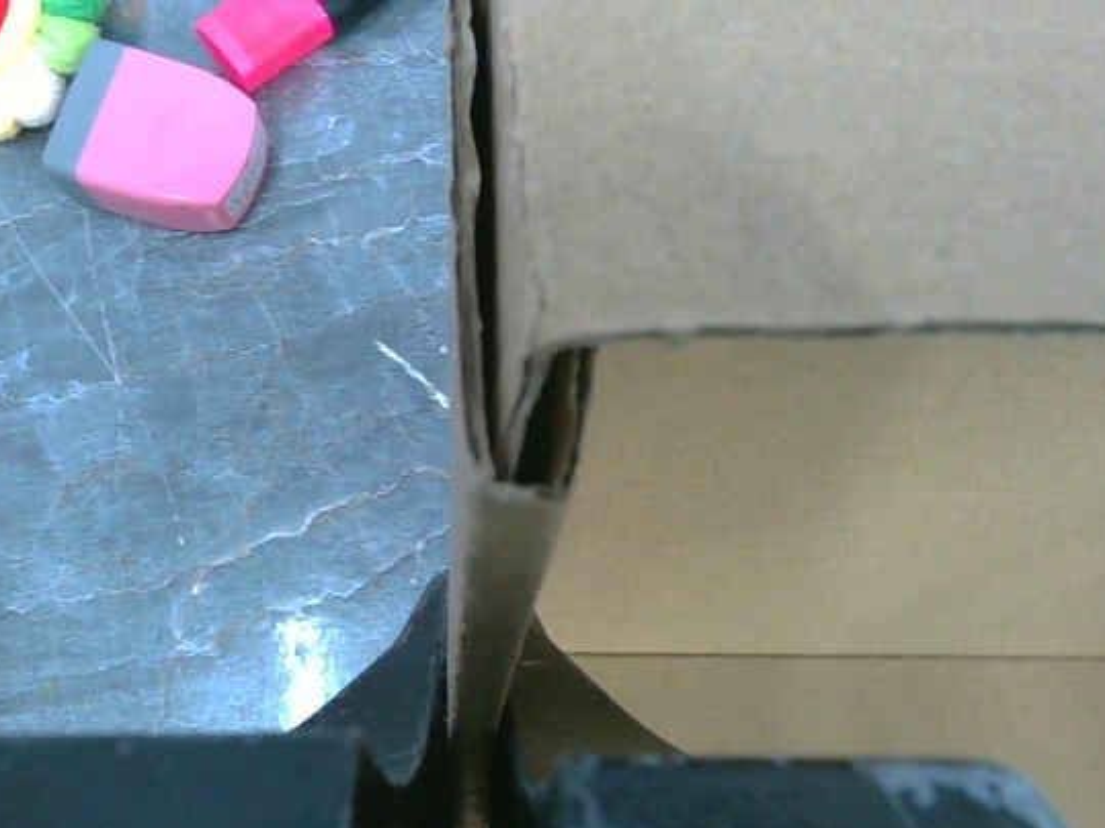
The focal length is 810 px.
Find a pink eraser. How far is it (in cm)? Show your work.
Position in the image: (158, 142)
Endpoints: (62, 109), (261, 175)
Span in pixels = √((261 - 62)² + (175 - 109)²) = 210 px
Real span ≈ 5.5 cm
Depth = focal length × real span / span in pixels = 810 × 5.5 / 210 = 21.2 cm
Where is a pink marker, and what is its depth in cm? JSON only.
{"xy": [255, 39], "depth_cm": 23.2}
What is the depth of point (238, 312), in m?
0.235
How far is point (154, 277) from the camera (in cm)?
23.6
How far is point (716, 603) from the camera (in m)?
0.194
